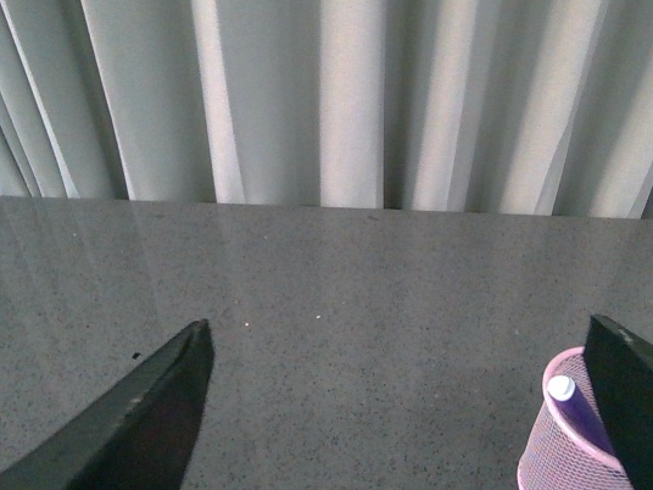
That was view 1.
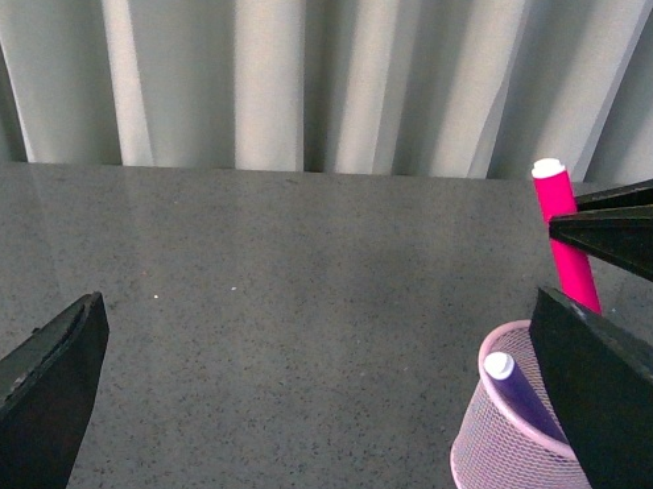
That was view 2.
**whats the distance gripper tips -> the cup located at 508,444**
22.7 cm

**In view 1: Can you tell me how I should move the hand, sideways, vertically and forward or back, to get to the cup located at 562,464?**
Right 11.4 cm / down 18.3 cm / forward 9.5 cm

